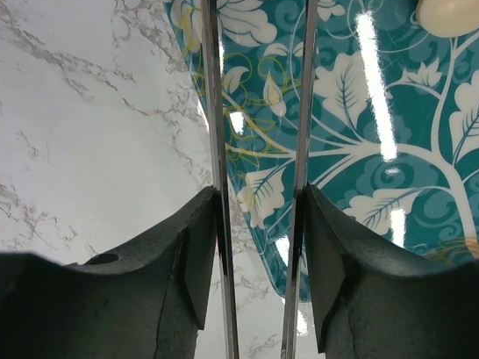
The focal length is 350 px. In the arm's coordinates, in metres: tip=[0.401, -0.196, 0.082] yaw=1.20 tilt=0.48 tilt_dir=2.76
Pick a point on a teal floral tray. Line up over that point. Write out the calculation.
Teal floral tray: pixel (425, 128)
Spot straight below the gripper: (259, 140)
Error right in the picture: about 0.099 m
Error up in the picture: about 0.006 m
Picture right, in the arm's axes = (cos(yaw), sin(yaw)) = (cos(1.20), sin(1.20)) = (0.362, 0.932)
Picture up, in the arm's axes = (-sin(yaw), cos(yaw)) = (-0.932, 0.362)
Move = error right * picture right + error up * picture up = 0.099 * (0.362, 0.932) + 0.006 * (-0.932, 0.362) = (0.030, 0.094) m
New position = tip + move = (0.401, -0.196) + (0.030, 0.094) = (0.431, -0.102) m
Distance to move = sqrt(0.030^2 + 0.094^2) = 0.099 m
Lined up before moving (within 0.02 m)? 0.099 >= 0.02, so no
